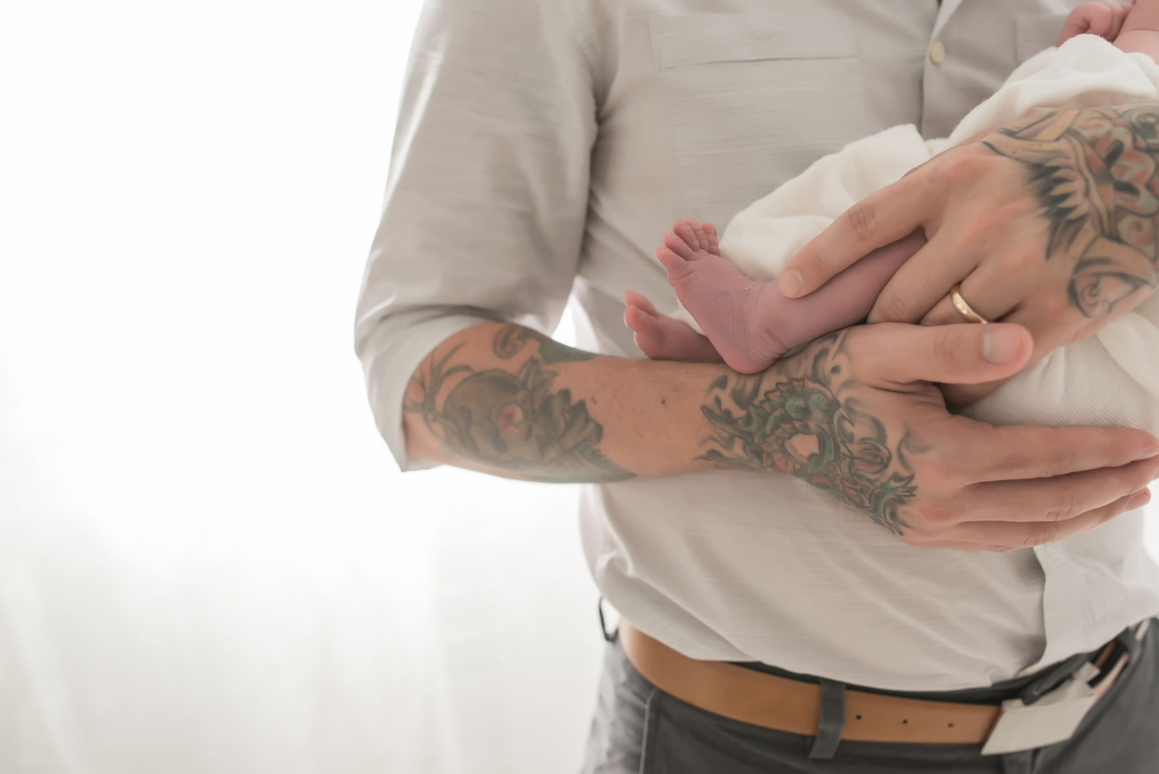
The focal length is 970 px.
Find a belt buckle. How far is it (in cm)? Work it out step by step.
Location: (1043, 716)
Endpoints: (982, 753), (1098, 673)
Size in pixels = sqrt((1098 - 982)^2 + (753 - 673)^2) = 141 px
Actual size ≈ 8.5 cm
Distance from the camera = focal length * actual size / size in pixels = 970 * 8.5 / 141 = 58.5 cm
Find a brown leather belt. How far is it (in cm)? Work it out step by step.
Location: (807, 699)
Endpoints: (629, 661), (1095, 699)
Size in pixels = sqrt((1095 - 629)^2 + (699 - 661)^2) = 468 px
Actual size ≈ 28.1 cm
Distance from the camera = focal length * actual size / size in pixels = 970 * 28.1 / 468 = 58.2 cm
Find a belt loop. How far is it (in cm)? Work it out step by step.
Location: (829, 721)
Endpoints: (823, 759), (835, 683)
Size in pixels = sqrt((835 - 823)^2 + (759 - 683)^2) = 77 px
Actual size ≈ 4.6 cm
Distance from the camera = focal length * actual size / size in pixels = 970 * 4.6 / 77 = 57.9 cm
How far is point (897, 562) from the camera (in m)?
0.552
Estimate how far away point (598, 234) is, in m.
0.621
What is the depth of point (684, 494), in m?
0.576
